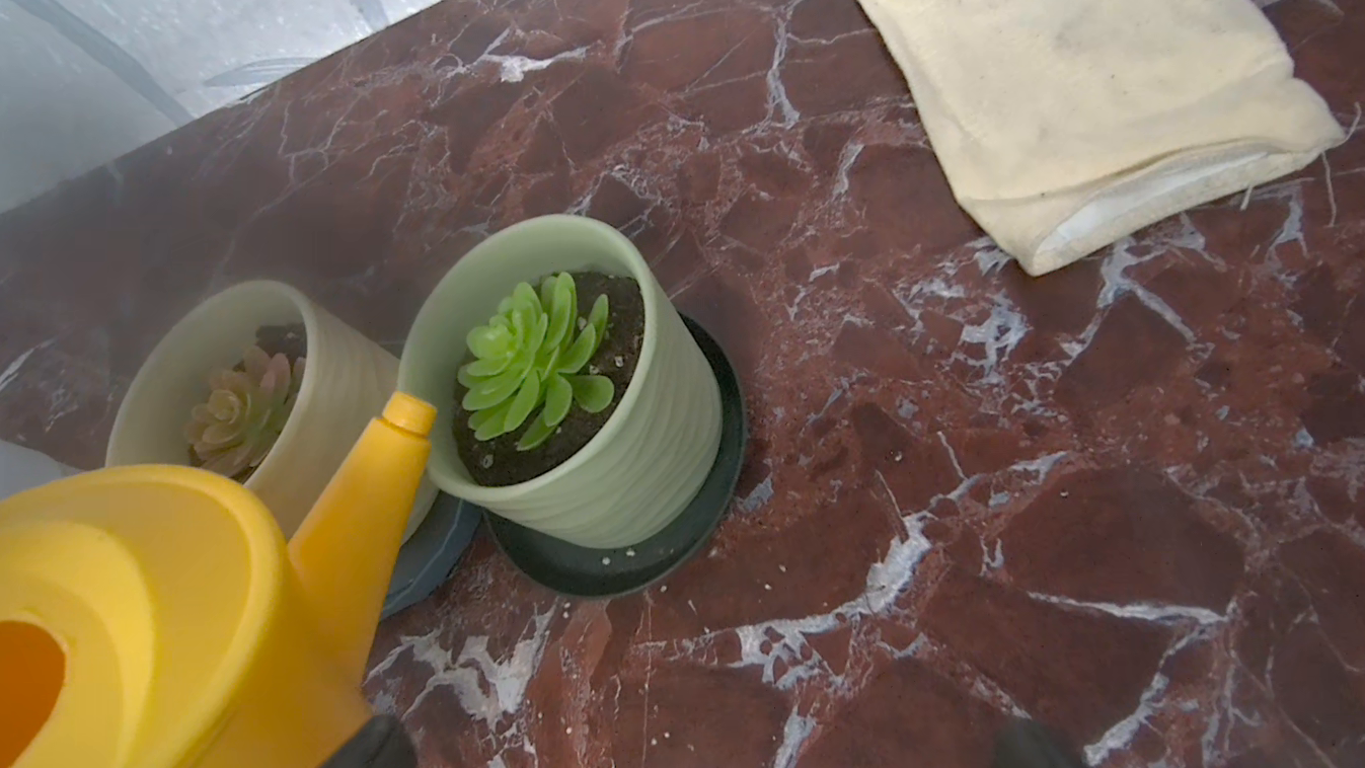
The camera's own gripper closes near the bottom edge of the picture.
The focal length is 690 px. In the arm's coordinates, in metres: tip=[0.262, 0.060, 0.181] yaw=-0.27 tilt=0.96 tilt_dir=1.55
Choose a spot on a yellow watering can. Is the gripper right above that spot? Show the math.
Yellow watering can: at (65, 702)
Going straight down, the gripper lands at: (871, 728)
Error right in the picture ≈ -0.131 m
Error up in the picture ≈ 0.004 m
Picture right, in the arm's axes = (cos(yaw), sin(yaw)) = (cos(-0.27), sin(-0.27)) = (0.964, -0.267)
Picture up, in the arm's axes = (-sin(yaw), cos(yaw)) = (0.267, 0.964)
Move = error right · picture right + error up · picture up = -0.131 · (0.964, -0.267) + 0.004 · (0.267, 0.964) = (-0.125, 0.039) m
Goal = tip + move = (0.262, 0.060) + (-0.125, 0.039) = (0.137, 0.099) m
Length of the move = √((-0.125)² + 0.039²) = 0.131 m
Lined up (within 0.02 m)? 0.131 ≥ 0.02, so no
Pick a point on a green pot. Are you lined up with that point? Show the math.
Green pot: at (625, 483)
Going straight down, the gripper lands at: (871, 728)
Error right in the picture ≈ -0.068 m
Error up in the picture ≈ 0.070 m
Picture right, in the arm's axes = (cos(yaw), sin(yaw)) = (cos(-0.27), sin(-0.27)) = (0.964, -0.267)
Picture up, in the arm's axes = (-sin(yaw), cos(yaw)) = (0.267, 0.964)
Move = error right · picture right + error up · picture up = -0.068 · (0.964, -0.267) + 0.070 · (0.267, 0.964) = (-0.047, 0.086) m
Goal = tip + move = (0.262, 0.060) + (-0.047, 0.086) = (0.215, 0.146) m
Length of the move = √((-0.047)² + 0.086²) = 0.098 m
Lined up (within 0.02 m)? 0.098 ≥ 0.02, so no
